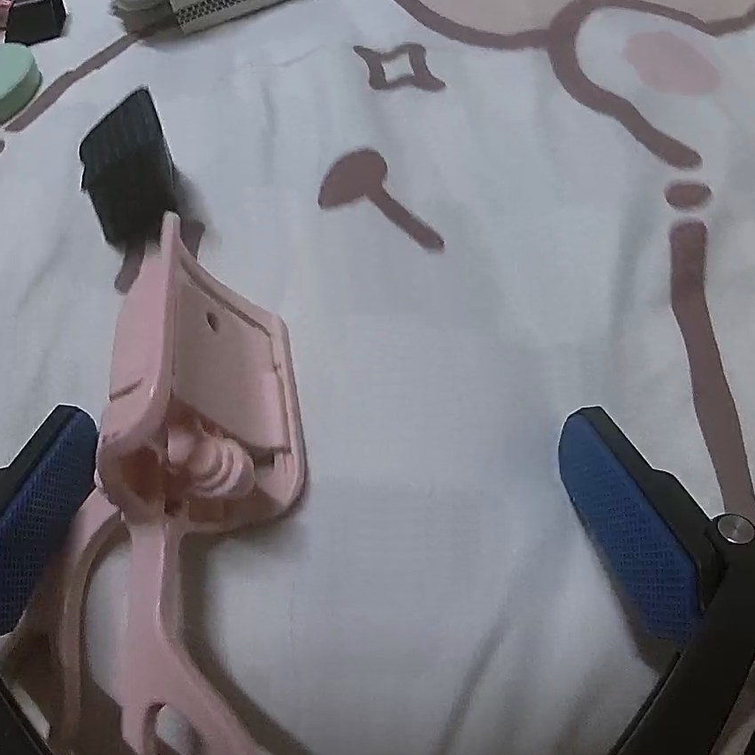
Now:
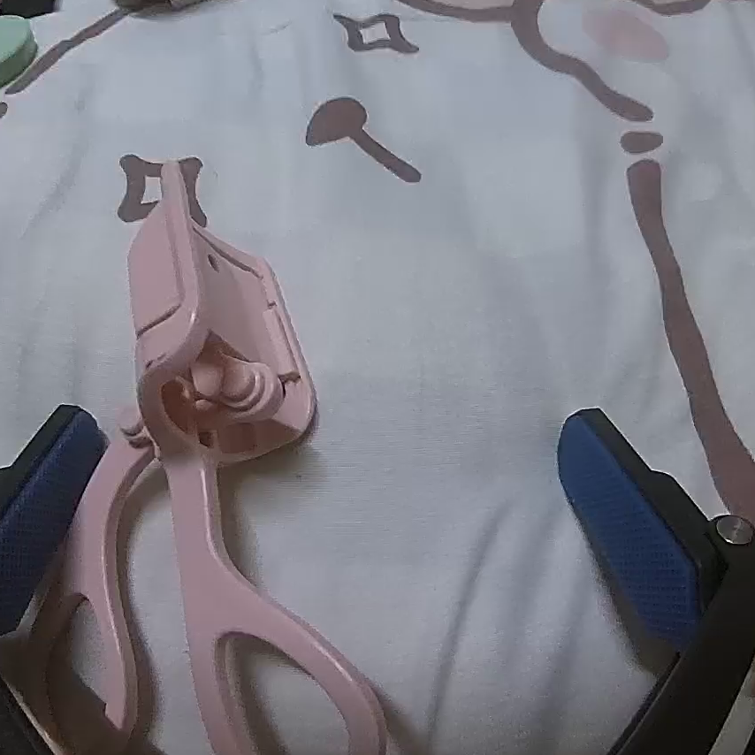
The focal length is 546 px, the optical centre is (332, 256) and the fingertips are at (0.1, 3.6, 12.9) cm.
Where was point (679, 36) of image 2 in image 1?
[728, 62]
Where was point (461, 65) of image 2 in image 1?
[491, 105]
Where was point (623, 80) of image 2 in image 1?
[668, 119]
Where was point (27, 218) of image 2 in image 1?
[23, 277]
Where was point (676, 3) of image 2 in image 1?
[724, 21]
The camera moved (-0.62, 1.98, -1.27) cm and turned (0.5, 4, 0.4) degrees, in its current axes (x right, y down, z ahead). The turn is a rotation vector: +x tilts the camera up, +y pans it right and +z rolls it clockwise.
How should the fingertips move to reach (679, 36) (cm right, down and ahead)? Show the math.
Match in image 1: (728, 62)
Lens distortion: too large to triangulate
Depth by eye ≈ 18.9 cm
Right of the camera ≈ 15.1 cm
Down from the camera ≈ -9.6 cm
From the fingertips = (right, down, depth) − fingertips = (15.1, -9.6, 18.9) − (0.1, 3.6, 12.9) = (15.0, -13.2, 6.0) cm
Between the fingers? no
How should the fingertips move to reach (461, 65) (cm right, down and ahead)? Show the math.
Match in image 1: (491, 105)
Lens distortion: too large to triangulate
Depth by eye ≈ 17.4 cm
Right of the camera ≈ 4.4 cm
Down from the camera ≈ -6.5 cm
From the fingertips = (right, down, depth) − fingertips = (4.4, -6.5, 17.4) − (0.1, 3.6, 12.9) = (4.3, -10.1, 4.5) cm
Between the fingers? no
